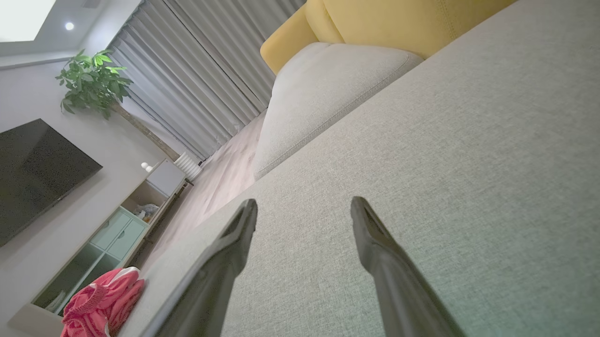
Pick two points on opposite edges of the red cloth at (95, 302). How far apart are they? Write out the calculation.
Physical size ≈ 12.5 cm
Edges: (69, 302), (136, 302)
Size in pixels = 136 - 69 = 67 px
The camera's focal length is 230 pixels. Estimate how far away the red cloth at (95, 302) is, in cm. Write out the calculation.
Depth = focal length × physical size / size in pixels = 230 × 12.5 / 67 = 42.9 cm
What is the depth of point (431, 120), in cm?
24.5
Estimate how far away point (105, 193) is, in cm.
245.3
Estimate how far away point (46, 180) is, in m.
1.987
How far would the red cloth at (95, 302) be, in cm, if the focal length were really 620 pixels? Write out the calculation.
Depth = focal length × physical size / size in pixels = 620 × 12.5 / 67 = 115.7 cm
